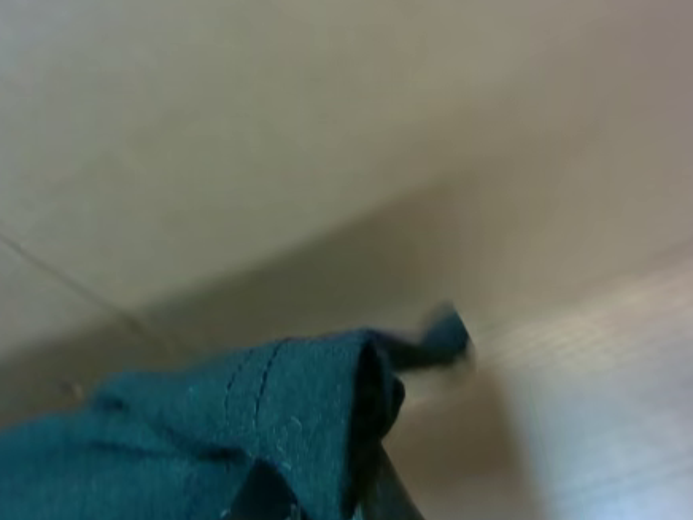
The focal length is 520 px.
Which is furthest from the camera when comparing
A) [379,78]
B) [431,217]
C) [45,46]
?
[431,217]

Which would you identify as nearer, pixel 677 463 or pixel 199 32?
pixel 199 32

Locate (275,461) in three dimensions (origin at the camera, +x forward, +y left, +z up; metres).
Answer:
(0.071, 0.010, -0.028)

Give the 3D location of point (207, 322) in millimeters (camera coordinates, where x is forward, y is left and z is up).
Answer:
(443, 121, -54)

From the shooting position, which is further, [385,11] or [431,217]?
[431,217]

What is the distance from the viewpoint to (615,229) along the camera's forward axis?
499 millimetres

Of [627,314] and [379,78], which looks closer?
[379,78]

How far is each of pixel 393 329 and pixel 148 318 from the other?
0.785 feet

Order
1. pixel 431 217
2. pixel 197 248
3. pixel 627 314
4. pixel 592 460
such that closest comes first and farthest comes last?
pixel 197 248
pixel 431 217
pixel 592 460
pixel 627 314

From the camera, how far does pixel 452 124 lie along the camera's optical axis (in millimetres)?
354

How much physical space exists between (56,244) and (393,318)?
12.11 inches

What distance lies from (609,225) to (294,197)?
0.308 m

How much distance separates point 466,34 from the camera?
0.306 m

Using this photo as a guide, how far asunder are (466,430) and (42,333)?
0.395m

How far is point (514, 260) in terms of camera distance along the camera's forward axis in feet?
1.616

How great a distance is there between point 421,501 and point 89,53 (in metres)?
0.462

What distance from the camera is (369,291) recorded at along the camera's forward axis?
0.473m

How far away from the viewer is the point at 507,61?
0.327 metres

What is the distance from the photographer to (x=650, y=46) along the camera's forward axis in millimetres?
350

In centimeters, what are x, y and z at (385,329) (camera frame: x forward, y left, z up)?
(52.6, -3.9, -7.1)

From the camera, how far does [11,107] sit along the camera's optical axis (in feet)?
0.869

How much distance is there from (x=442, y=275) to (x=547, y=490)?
0.207m

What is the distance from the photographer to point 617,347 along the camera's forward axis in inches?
19.76
